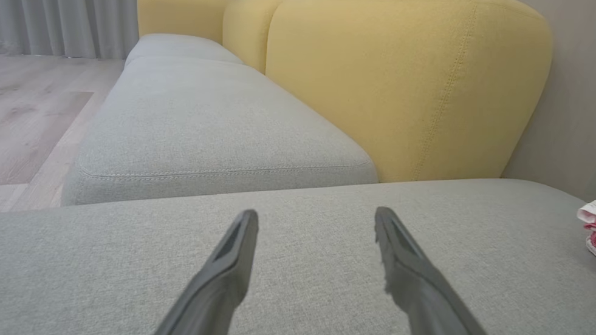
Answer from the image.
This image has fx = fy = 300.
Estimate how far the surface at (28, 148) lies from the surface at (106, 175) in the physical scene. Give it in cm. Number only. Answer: 108.5
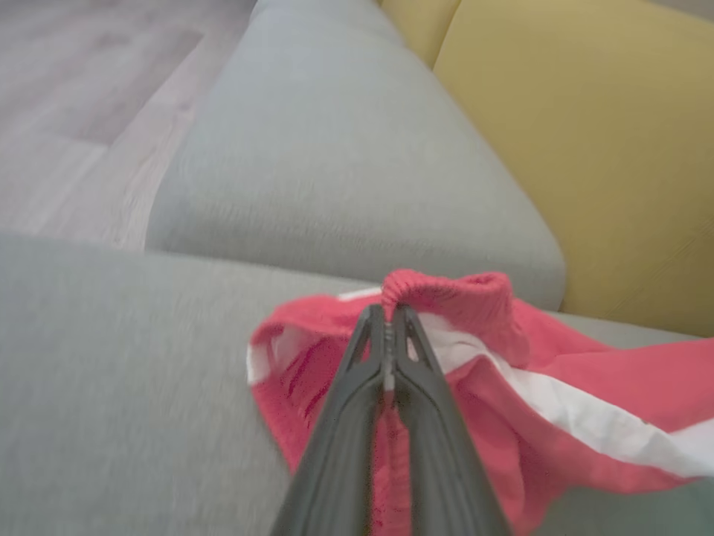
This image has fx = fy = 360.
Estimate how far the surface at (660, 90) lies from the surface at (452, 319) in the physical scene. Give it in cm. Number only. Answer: 59.8
